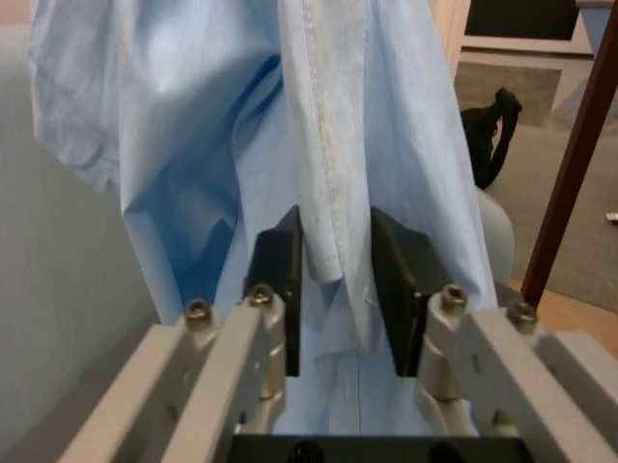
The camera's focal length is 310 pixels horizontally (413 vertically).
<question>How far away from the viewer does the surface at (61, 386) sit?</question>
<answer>48.2 cm</answer>
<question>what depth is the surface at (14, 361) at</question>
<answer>42.9 cm</answer>
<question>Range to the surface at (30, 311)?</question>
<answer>43.8 cm</answer>
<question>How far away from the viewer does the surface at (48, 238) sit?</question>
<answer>44.7 cm</answer>
